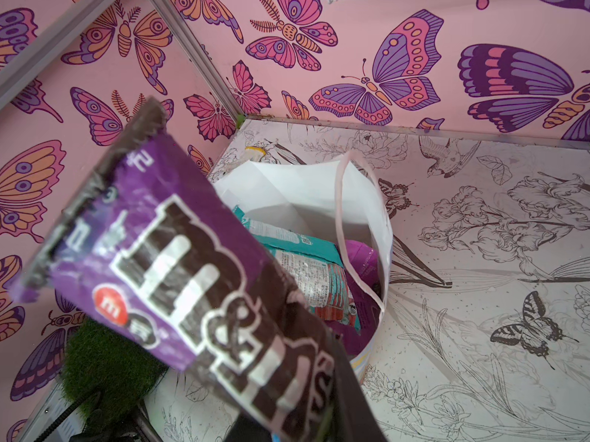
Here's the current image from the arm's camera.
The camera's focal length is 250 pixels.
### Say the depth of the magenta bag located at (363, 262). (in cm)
approx. 31.2 centimeters

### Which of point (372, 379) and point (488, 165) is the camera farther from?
point (488, 165)

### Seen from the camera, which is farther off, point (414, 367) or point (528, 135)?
point (528, 135)

